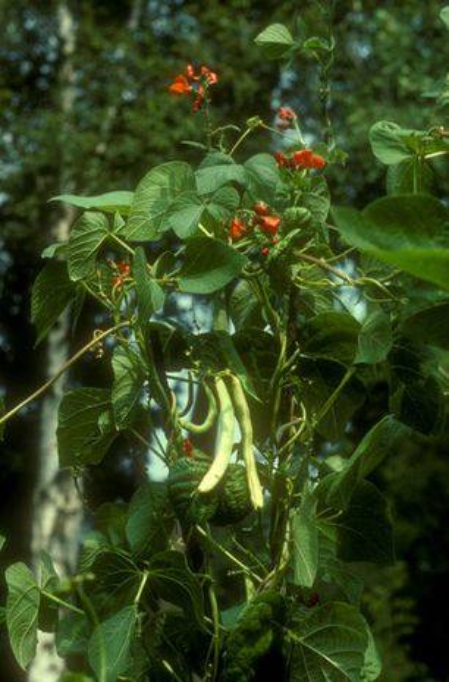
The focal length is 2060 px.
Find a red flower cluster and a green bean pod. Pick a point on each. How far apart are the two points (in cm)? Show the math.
Red flower cluster: at (300, 160), depth ~ 257.9 cm
Green bean pod: at (247, 442), depth ~ 244.5 cm
Gap in the image plane ~ 35.2 cm
Depth gap = 257.9 - 244.5 = 13.4 cm
Straight-line distance = sqrt(gap in the image plane**2 + depth gap**2) = sqrt(35.2**2 + 13.4**2) = 37.7 cm
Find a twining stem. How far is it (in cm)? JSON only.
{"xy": [228, 555], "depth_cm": 247.7}
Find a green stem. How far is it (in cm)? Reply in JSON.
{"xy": [335, 395], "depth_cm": 254.1}
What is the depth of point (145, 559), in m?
2.484
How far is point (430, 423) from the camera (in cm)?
255.9
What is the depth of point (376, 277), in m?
2.611
